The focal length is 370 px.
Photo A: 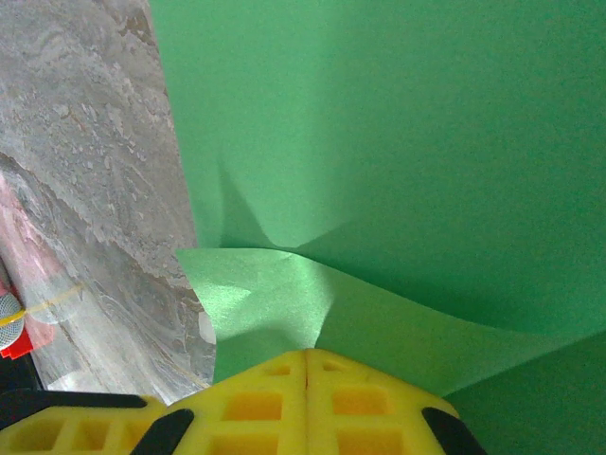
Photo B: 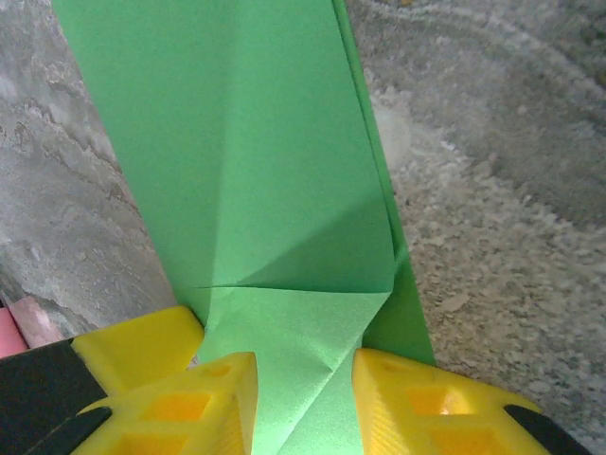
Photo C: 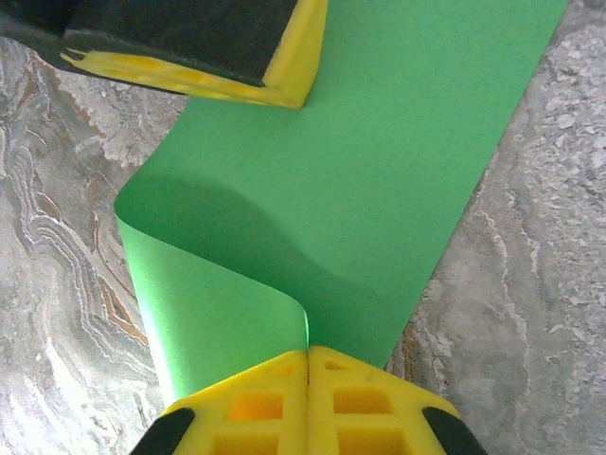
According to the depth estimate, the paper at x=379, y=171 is 4.3 inches from the camera.
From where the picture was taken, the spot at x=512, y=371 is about 3.8 inches away.
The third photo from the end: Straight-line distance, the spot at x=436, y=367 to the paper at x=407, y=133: 1.7 inches.
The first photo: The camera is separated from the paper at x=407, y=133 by 2.3 inches.
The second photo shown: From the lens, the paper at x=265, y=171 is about 3.6 inches away.
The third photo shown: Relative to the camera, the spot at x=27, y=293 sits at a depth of 5.6 inches.
